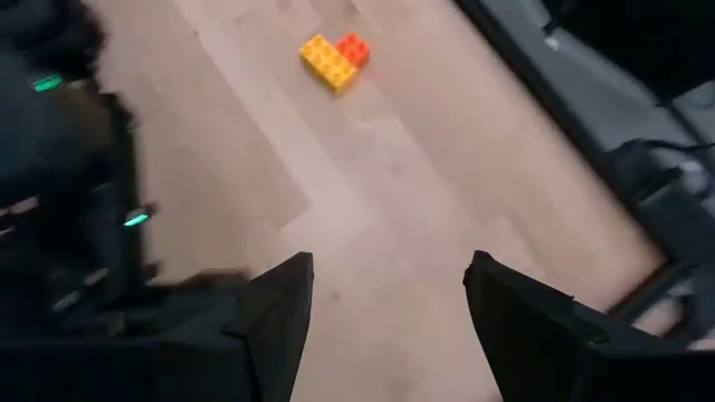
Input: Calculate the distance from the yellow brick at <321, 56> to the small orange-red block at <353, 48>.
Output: 4.0 centimeters.
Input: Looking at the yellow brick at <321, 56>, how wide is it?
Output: 3.4 centimeters.
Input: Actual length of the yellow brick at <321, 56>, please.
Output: 6.8 centimeters.
